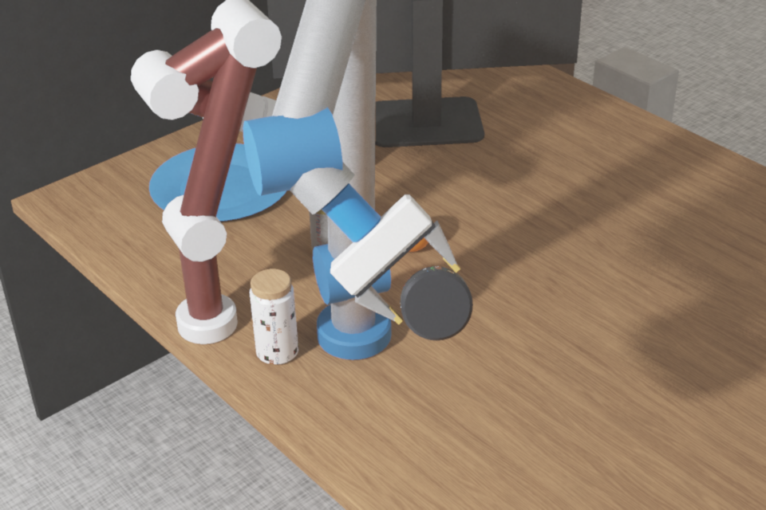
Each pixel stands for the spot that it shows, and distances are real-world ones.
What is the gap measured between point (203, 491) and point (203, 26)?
0.963 metres

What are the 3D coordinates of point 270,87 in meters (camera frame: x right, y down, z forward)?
(-0.251, -0.374, 2.680)

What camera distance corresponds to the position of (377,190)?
2.218 meters

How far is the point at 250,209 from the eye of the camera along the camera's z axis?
214.9 cm

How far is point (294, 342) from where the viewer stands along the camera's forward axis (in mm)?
1827

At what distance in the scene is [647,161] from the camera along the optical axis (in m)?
2.279

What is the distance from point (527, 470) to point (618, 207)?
2.196 feet

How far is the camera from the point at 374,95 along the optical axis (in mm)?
1585

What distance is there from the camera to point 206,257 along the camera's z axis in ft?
5.875

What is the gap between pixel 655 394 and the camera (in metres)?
1.773

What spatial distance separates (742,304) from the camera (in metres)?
1.935

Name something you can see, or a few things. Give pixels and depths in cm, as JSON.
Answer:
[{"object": "jar", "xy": [274, 316], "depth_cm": 177.5}, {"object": "monitor", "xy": [448, 46], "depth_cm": 230.2}]

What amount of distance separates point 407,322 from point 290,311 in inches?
15.90

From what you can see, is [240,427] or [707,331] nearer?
[707,331]

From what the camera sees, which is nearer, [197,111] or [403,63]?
[197,111]

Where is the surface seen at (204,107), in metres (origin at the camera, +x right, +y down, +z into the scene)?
(-0.254, -0.210, 1.717)

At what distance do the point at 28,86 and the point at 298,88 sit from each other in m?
1.062

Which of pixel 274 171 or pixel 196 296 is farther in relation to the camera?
pixel 196 296
